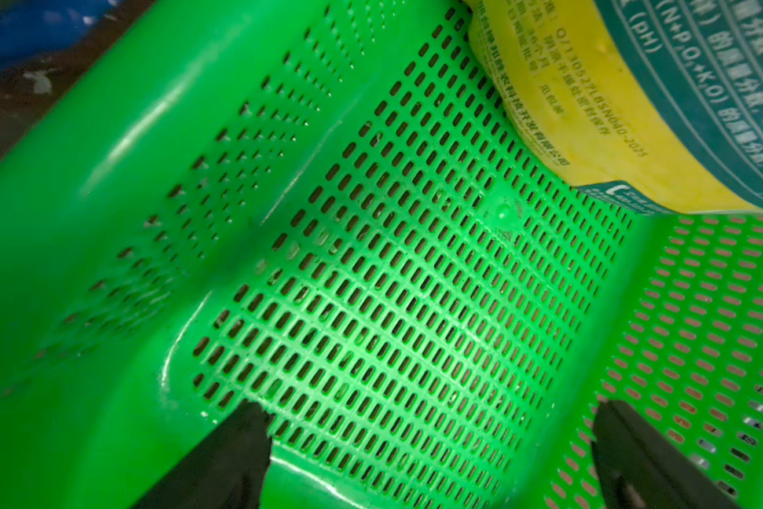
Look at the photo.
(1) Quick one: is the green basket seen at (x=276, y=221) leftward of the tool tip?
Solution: Yep
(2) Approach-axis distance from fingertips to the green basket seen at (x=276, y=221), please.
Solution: 78 mm
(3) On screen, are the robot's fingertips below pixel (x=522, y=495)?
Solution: Nope
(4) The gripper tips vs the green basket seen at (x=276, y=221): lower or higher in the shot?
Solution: Lower
